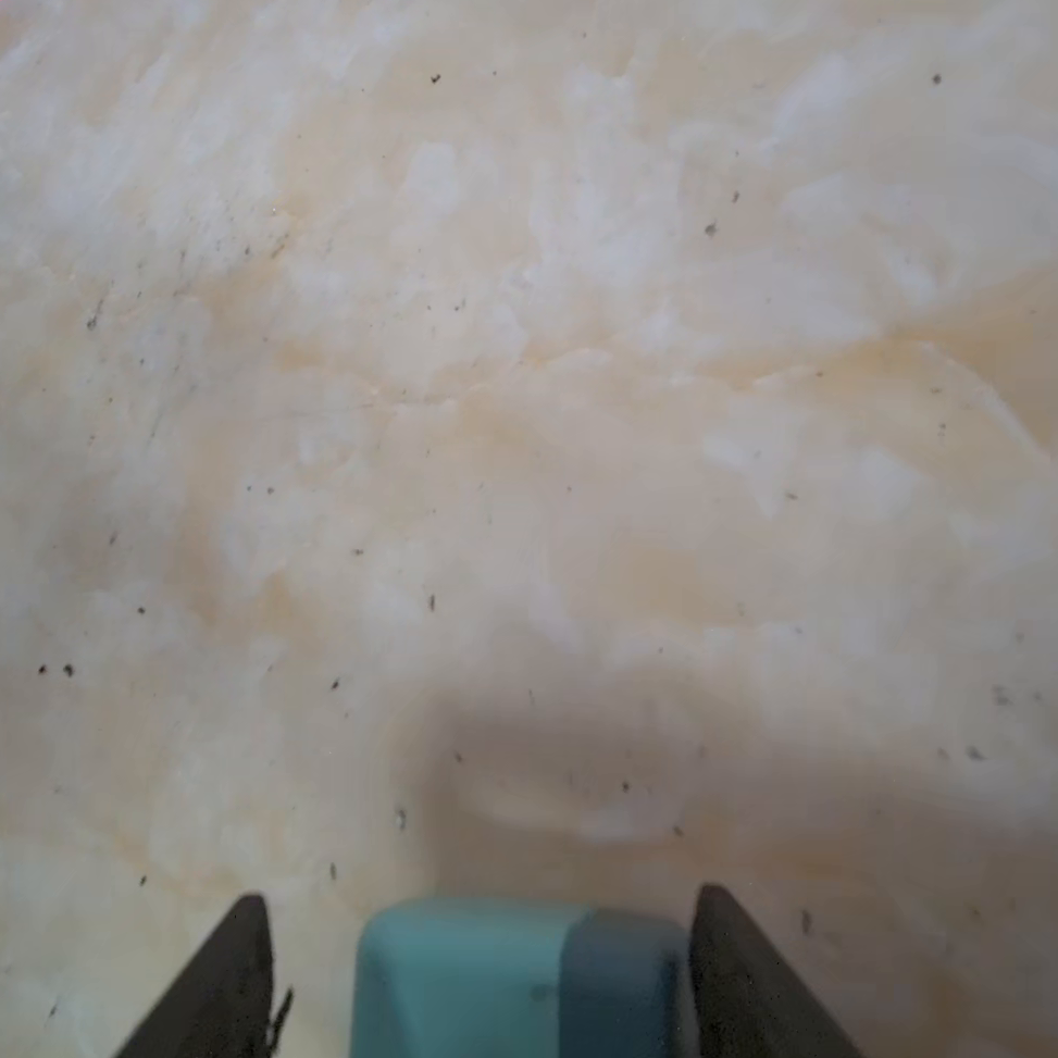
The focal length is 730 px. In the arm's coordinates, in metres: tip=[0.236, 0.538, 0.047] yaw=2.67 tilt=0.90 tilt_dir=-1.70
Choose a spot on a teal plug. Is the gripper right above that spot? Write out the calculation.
Teal plug: pixel (498, 1037)
Spot straight below the gripper: (482, 934)
Offset right in the picture: about 0.002 m
Offset up in the picture: about -0.011 m
Picture right, in the arm's axes = (cos(yaw), sin(yaw)) = (cos(2.67), sin(2.67)) = (-0.891, 0.454)
Picture up, in the arm's axes = (-sin(yaw), cos(yaw)) = (-0.454, -0.891)
Move = offset right * picture right + offset up * picture up = 0.002 * (-0.891, 0.454) + (-0.011) * (-0.454, -0.891) = (0.003, 0.011) m
Goal = tip + move = (0.236, 0.538) + (0.003, 0.011) = (0.239, 0.549) m
Distance to move = sqrt(0.003^2 + 0.011^2) = 0.011 m
Lined up (within 0.02 m)? 0.011 < 0.02, so yes
